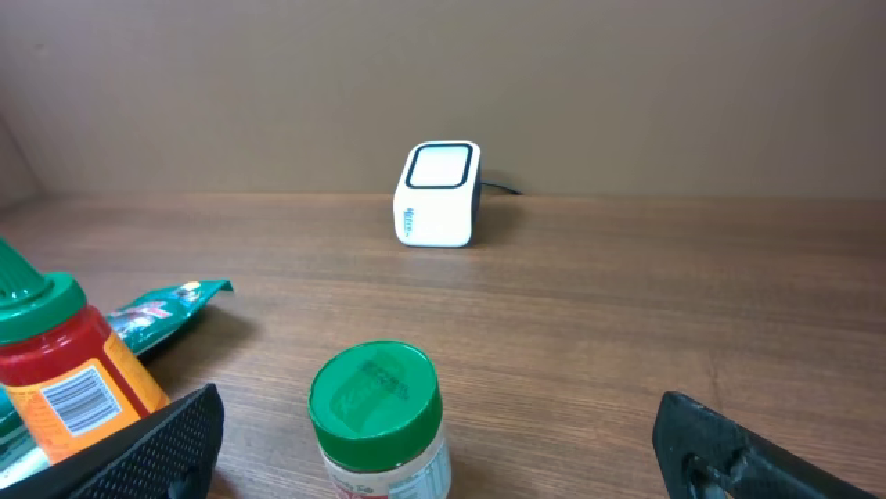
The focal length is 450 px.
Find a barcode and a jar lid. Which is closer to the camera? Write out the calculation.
Barcode: at (80, 401), depth ~ 25.1 cm
Jar lid: at (374, 399), depth ~ 21.6 cm
Comparison: 21.6 < 25.1
Answer: jar lid
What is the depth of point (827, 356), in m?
0.32
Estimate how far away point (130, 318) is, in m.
0.38
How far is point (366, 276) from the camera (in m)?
0.48
